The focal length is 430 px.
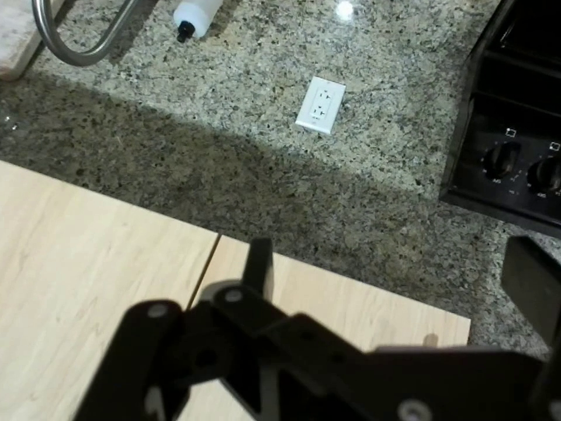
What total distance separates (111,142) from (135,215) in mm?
420

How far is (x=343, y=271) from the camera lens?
0.715m

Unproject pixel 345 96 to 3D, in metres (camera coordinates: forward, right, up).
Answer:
(0.823, 0.127, 0.222)

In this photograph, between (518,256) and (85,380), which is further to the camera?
(85,380)

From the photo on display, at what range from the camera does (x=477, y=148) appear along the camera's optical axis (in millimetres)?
677

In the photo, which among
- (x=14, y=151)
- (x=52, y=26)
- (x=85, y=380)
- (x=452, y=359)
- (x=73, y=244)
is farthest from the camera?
(x=14, y=151)

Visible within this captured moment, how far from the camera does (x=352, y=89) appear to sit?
2.716 feet

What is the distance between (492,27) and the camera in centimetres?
69.7

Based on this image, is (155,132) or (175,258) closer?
(175,258)

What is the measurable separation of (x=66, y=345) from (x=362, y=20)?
79.7 centimetres

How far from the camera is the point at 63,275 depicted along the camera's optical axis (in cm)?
40.2

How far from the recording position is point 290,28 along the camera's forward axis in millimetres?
875

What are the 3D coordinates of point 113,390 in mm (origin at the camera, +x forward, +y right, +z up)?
(84, -32, -34)

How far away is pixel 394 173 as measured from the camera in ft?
2.531

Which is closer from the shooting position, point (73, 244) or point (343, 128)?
point (73, 244)

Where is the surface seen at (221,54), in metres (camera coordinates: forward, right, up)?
(0.857, -0.116, 0.309)

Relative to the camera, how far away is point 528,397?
7.9 centimetres

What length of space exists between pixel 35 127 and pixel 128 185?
0.207 meters

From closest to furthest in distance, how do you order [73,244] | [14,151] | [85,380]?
[85,380], [73,244], [14,151]

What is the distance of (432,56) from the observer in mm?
852

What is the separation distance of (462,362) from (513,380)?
1.0 centimetres

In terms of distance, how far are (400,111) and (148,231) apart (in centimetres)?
57.0

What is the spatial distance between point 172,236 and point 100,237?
65 mm
